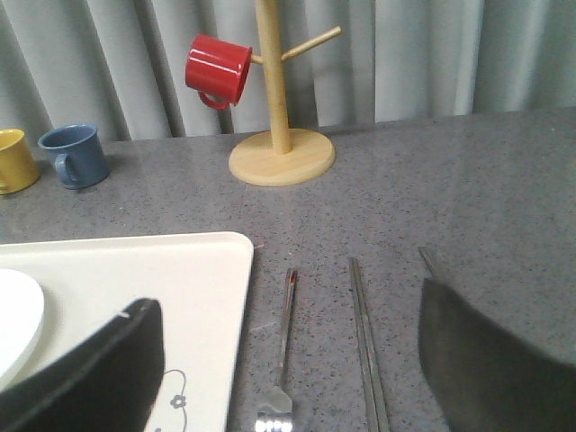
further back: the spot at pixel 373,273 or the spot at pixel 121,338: the spot at pixel 373,273
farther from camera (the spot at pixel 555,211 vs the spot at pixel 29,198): the spot at pixel 29,198
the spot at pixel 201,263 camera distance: 17.9 inches
